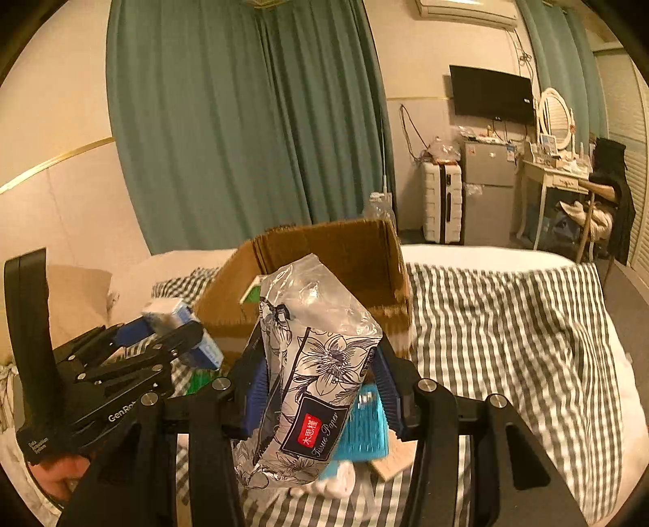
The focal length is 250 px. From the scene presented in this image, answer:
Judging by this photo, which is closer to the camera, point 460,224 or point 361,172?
point 460,224

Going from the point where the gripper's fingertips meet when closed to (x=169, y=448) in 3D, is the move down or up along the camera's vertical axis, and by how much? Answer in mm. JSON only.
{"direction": "down", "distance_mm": 21}

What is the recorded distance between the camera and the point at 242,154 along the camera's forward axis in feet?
4.90

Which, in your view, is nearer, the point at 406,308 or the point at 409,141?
the point at 406,308

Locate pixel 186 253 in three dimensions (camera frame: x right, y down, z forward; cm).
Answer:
(-52.3, -6.9, 84.7)

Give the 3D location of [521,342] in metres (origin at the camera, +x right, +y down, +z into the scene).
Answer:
(0.310, 0.111, 0.292)

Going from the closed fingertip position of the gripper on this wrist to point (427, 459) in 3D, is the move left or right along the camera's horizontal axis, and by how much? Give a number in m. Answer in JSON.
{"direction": "right", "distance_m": 0.025}

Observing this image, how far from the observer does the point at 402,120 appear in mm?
1671

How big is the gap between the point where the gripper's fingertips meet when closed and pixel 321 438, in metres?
0.05

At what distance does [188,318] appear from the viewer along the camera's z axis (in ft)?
0.56

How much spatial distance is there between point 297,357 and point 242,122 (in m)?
1.83

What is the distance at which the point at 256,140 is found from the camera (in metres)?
1.68

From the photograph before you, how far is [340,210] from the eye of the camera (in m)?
2.31

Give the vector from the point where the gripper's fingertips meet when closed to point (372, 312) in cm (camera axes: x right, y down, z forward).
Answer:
(4.7, 0.3, 11.1)

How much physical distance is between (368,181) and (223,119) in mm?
1312

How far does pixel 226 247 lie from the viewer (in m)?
1.43

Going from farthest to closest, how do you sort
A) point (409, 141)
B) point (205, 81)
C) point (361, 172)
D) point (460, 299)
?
point (361, 172) > point (409, 141) > point (205, 81) > point (460, 299)

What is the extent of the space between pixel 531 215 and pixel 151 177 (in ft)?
8.12

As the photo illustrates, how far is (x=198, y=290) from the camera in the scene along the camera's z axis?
1.835 ft

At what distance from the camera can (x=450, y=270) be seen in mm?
477

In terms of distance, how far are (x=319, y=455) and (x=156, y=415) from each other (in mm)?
72

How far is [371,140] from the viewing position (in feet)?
6.14

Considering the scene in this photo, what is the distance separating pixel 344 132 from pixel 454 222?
1.17 meters

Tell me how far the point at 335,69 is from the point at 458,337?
2224mm

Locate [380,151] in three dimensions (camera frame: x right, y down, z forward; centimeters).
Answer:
(47.2, -101.7, 189.8)

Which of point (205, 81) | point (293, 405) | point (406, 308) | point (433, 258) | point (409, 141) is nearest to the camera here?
point (293, 405)

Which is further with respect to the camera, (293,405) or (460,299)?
(460,299)
